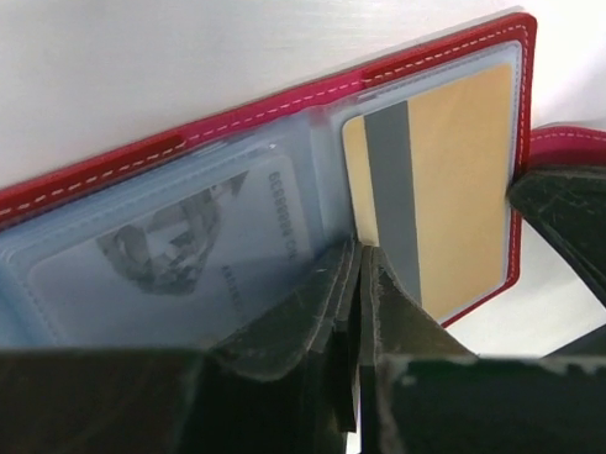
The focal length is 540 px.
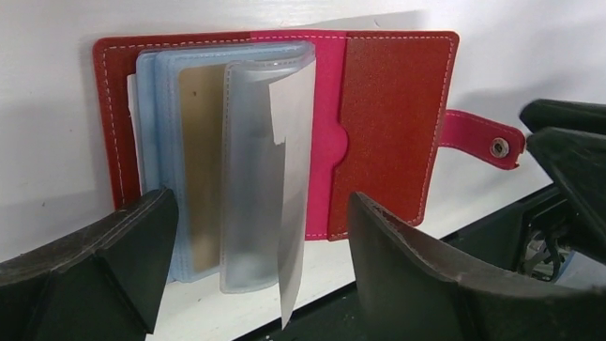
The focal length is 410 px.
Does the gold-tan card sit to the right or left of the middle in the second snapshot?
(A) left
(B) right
(A)

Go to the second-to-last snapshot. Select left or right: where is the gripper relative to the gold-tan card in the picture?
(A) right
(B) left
(B)

